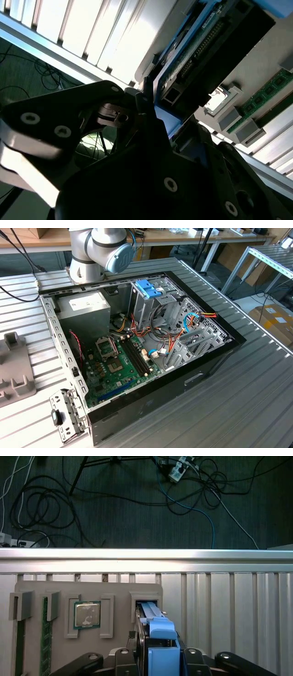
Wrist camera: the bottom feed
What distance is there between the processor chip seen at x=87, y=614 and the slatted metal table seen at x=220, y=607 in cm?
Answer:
Around 20.2 centimetres, point to point.
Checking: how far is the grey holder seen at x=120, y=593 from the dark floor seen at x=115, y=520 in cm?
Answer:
Roughly 92.6 centimetres in a straight line.
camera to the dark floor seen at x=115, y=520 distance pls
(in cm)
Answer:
The camera is 111.2 centimetres from the dark floor seen at x=115, y=520.
